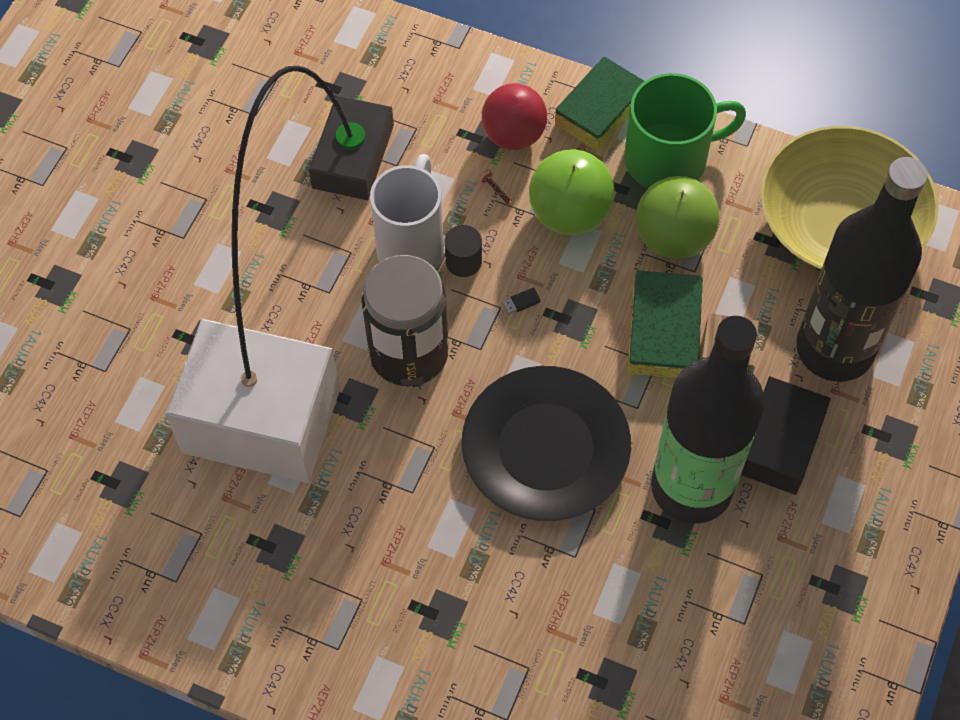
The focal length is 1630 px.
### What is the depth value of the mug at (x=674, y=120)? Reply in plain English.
The depth is 1.66 m.

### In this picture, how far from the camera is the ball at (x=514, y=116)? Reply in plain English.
I'd estimate 1.61 m.

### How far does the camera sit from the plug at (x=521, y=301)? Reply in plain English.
The plug at (x=521, y=301) sits about 1.57 m away.

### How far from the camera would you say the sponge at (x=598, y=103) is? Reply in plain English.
1.65 m or so.

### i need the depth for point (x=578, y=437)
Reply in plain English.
Its depth is about 1.51 m.

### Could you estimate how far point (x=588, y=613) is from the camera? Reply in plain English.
Roughly 1.44 m.

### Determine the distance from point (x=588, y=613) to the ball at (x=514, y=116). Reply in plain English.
Estimated: 0.50 m.

